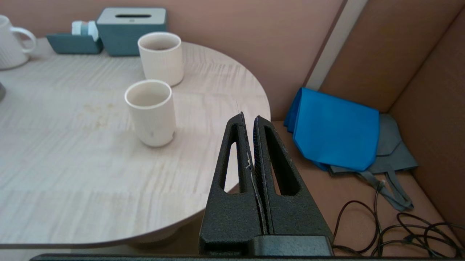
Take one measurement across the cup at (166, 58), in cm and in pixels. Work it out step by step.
Actual size: about 9.0 cm
Edge pixels: (141, 61), (182, 57)
Size in the image = sqrt((182 - 141)^2 + (61 - 57)^2) = 41 px
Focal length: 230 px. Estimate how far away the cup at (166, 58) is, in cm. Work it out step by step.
Depth = focal length * actual size / size in the image = 230 * 9.0 / 41 = 50.5 cm
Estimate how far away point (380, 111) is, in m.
0.894
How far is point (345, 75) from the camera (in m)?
0.790
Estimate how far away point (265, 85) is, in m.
0.906
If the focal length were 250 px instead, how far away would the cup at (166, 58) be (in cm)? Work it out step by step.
Depth = focal length * actual size / size in the image = 250 * 9.0 / 41 = 54.9 cm
